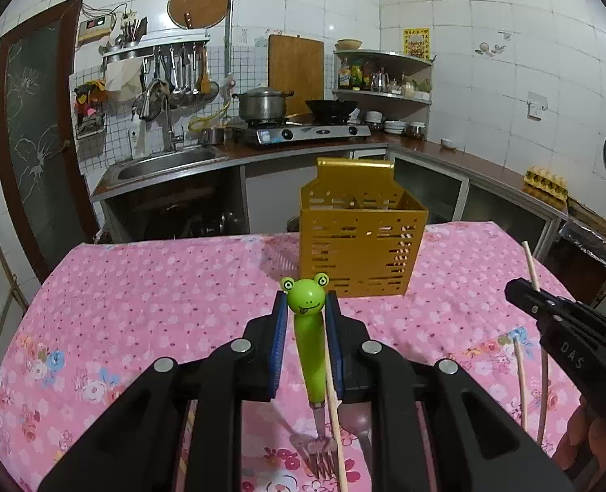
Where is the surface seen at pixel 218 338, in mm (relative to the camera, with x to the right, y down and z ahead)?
(-98, 108, 268)

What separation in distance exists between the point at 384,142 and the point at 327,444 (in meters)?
1.489

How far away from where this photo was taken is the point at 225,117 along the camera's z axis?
1.288 meters

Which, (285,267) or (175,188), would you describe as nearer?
(285,267)

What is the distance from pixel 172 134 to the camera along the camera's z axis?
1.076 m

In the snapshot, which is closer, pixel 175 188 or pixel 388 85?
pixel 175 188

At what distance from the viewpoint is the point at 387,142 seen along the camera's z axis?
137.9 cm

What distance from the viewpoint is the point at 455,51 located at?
112.1 cm

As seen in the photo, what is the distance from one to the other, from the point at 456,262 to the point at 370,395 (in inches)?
16.48

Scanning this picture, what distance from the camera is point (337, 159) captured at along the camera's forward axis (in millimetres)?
316

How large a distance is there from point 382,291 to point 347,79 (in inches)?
68.79

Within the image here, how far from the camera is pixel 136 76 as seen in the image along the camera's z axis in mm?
808

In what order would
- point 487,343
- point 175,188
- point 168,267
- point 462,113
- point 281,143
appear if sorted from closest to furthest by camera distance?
point 487,343, point 168,267, point 175,188, point 281,143, point 462,113

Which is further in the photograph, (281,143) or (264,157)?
(281,143)

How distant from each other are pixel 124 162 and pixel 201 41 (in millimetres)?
767

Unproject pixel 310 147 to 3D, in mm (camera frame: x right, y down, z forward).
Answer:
(34, -453, 1095)

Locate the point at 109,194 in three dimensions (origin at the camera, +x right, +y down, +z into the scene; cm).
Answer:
(-68.5, -17.4, 68.4)

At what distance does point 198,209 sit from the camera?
4.342 feet

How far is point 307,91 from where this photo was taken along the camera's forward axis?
58.44 inches

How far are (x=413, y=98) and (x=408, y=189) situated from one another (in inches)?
28.43

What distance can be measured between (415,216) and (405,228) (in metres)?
0.019

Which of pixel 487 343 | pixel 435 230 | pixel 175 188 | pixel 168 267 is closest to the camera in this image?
pixel 487 343

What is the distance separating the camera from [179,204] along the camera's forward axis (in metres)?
0.947
